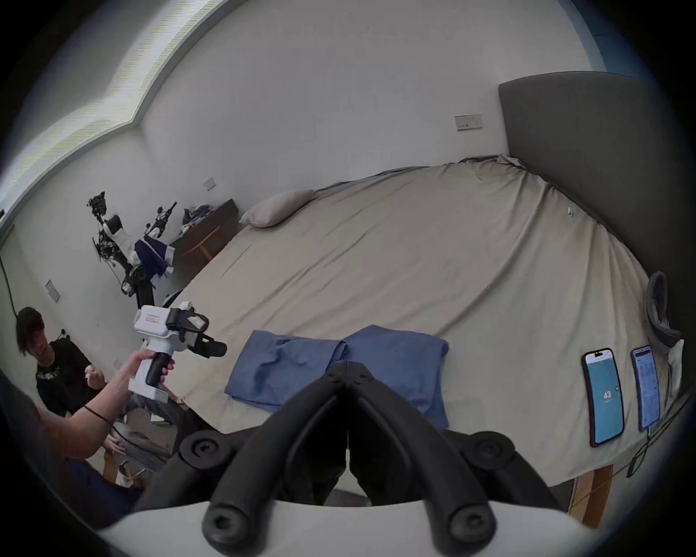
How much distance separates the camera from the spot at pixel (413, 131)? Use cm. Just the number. 102.5
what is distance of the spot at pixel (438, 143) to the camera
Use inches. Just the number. 40.7
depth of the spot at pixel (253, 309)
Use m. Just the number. 0.574
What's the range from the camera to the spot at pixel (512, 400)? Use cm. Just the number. 19.5
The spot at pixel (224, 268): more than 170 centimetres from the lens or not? no
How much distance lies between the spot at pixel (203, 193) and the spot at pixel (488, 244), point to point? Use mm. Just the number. 2358
